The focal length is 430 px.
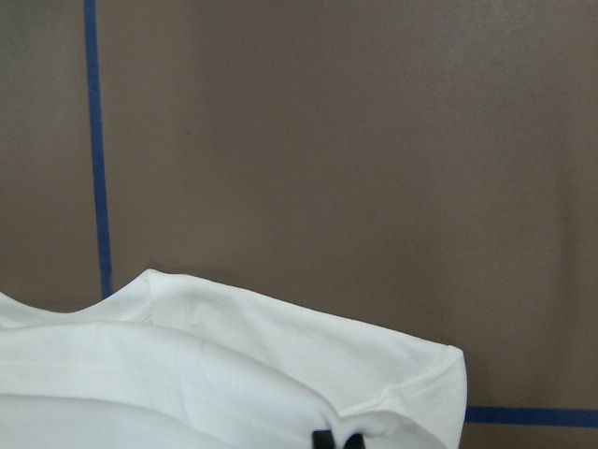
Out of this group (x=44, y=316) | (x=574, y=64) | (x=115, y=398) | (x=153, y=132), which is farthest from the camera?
(x=44, y=316)

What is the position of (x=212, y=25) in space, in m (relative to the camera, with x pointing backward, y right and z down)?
(-0.294, -0.060, -0.134)

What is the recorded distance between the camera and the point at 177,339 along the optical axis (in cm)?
25.7

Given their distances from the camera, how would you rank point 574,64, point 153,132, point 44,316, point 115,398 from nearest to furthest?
point 574,64 < point 115,398 < point 153,132 < point 44,316

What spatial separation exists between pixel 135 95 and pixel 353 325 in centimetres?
22.0

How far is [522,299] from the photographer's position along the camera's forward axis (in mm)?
247

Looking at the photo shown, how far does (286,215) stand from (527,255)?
0.145 metres

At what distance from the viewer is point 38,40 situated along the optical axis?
32.8 cm

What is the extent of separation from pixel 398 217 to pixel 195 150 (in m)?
0.144

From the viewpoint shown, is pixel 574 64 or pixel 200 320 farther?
pixel 200 320

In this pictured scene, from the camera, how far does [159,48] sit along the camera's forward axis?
0.303m

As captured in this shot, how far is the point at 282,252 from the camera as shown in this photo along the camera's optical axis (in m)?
0.281

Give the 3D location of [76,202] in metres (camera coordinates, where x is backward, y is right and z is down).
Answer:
(-0.320, -0.166, -0.015)

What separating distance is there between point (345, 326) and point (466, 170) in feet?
0.390

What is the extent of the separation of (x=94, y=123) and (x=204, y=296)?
0.151 metres

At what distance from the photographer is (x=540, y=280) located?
245mm

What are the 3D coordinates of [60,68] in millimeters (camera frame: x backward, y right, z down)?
(-323, -180, -116)

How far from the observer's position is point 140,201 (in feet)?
1.007

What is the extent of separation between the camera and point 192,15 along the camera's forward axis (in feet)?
0.975

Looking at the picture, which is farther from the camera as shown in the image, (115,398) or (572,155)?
(115,398)

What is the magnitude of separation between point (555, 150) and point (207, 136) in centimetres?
21.4

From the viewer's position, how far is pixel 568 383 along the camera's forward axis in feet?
0.791
